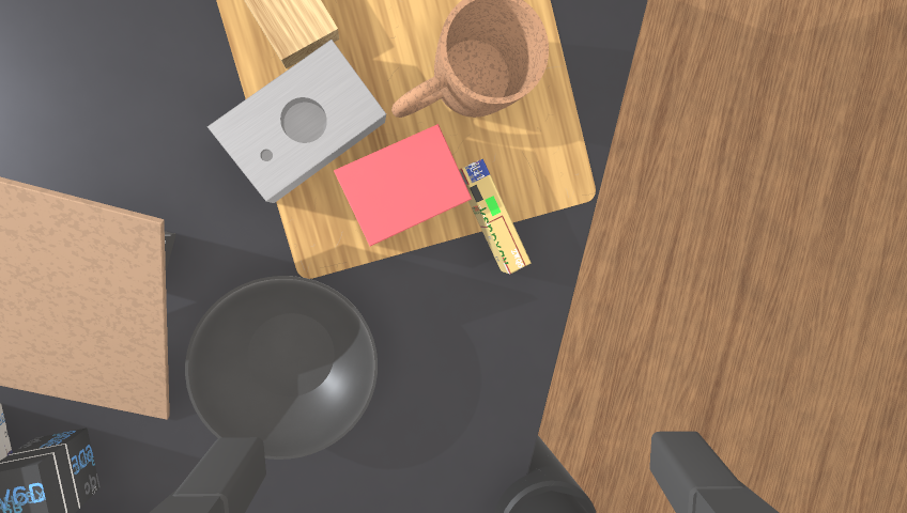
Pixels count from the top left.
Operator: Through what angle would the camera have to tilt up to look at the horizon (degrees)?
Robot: 81
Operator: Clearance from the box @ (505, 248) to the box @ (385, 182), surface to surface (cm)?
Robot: 0.4
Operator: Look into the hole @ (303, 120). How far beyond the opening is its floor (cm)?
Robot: 1.7
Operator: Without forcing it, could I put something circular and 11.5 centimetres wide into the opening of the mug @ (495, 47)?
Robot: No
